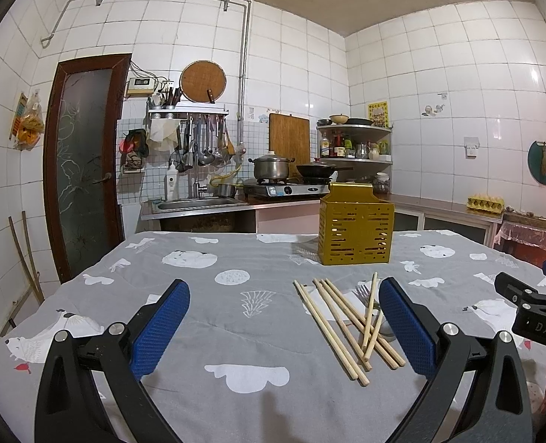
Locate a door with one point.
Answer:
(83,159)

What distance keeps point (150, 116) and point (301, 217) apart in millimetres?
1235

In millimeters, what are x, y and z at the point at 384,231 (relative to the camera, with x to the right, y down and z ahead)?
(233, 21, 444)

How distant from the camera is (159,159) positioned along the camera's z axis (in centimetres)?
144.6

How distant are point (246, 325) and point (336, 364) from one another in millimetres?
120

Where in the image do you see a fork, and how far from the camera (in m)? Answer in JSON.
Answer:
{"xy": [365, 294], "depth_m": 0.329}

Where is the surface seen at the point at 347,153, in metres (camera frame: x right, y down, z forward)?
(0.702, -0.644, 2.031)

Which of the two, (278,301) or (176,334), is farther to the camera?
(278,301)

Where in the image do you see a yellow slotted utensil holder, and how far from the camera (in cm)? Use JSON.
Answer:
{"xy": [355, 231], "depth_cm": 44.5}

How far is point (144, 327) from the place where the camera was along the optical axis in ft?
0.224

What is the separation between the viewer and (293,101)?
6.314 ft

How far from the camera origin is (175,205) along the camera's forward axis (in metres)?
1.272

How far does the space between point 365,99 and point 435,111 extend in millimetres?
845

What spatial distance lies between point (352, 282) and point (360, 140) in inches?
82.97

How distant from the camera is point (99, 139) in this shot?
1186mm

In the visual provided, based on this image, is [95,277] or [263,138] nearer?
[95,277]

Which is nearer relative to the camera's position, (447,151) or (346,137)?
(447,151)

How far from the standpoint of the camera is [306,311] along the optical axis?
0.295 metres

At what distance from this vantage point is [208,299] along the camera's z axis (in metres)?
0.320

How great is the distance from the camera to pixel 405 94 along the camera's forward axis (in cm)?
169.4
